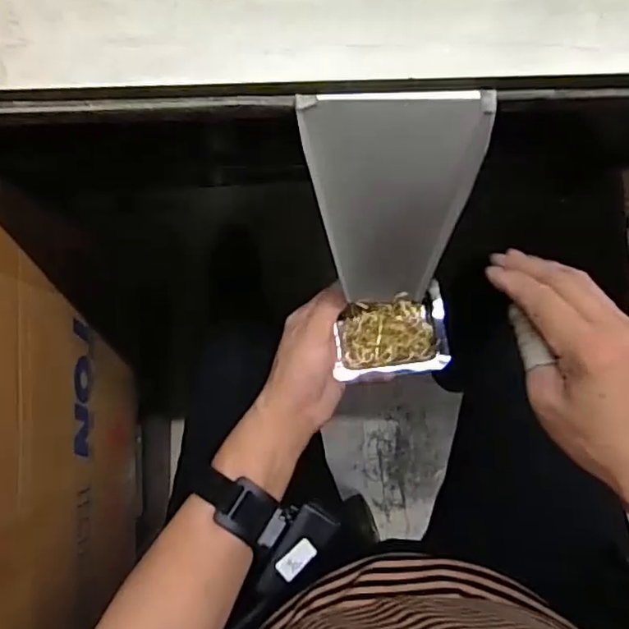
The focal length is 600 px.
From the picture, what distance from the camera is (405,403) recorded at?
1.08 meters

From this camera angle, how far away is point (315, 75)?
0.35m

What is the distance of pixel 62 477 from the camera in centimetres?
58.2

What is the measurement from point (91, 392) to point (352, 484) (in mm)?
545

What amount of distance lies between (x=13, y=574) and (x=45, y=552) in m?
0.06

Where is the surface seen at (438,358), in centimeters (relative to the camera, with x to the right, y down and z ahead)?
(9.6, 3.4, 46.3)

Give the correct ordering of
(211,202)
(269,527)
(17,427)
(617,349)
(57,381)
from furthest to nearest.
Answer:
(211,202), (57,381), (17,427), (269,527), (617,349)

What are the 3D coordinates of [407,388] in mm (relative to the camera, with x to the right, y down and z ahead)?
(168, 134, 1080)

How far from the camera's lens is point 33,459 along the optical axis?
52.5 cm

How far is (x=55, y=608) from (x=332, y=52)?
53.4cm

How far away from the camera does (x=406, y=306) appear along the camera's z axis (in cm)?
48.2

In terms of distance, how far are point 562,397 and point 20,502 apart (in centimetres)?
43.4

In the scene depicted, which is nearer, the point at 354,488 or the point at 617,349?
the point at 617,349

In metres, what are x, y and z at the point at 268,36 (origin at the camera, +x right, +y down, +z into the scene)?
(-0.027, -0.163, 0.351)

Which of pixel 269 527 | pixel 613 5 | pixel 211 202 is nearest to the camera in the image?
pixel 613 5

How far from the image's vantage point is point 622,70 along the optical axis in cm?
34.5

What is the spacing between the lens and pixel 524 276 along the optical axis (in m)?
0.35

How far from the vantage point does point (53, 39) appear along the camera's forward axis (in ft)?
1.16

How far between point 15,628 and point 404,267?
0.42 meters

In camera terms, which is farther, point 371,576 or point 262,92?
point 371,576

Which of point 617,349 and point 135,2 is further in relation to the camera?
point 135,2

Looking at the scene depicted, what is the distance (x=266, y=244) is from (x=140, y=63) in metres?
0.66

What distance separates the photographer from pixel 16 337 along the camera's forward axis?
0.50 m
